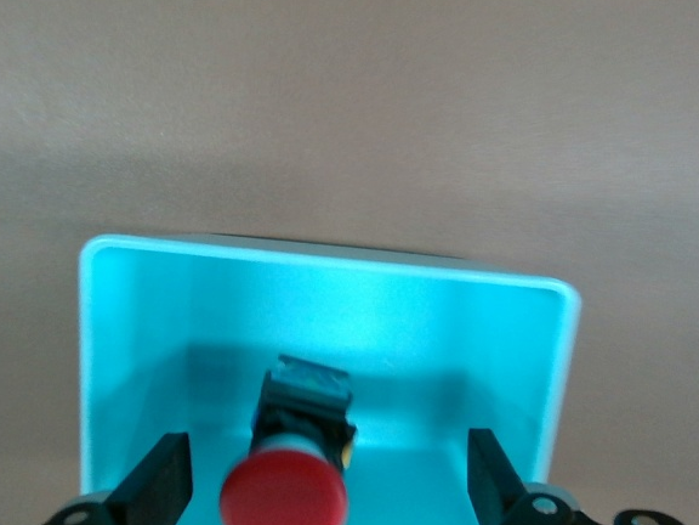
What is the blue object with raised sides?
A plastic bin
please estimate depth for the red button at (283, 500)
Roughly is fine.
about 5 inches
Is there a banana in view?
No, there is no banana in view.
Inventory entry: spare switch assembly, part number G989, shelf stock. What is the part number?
The part number is G989.
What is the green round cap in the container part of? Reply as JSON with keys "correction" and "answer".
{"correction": "The round cap is red, not green.", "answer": "a push button switch"}
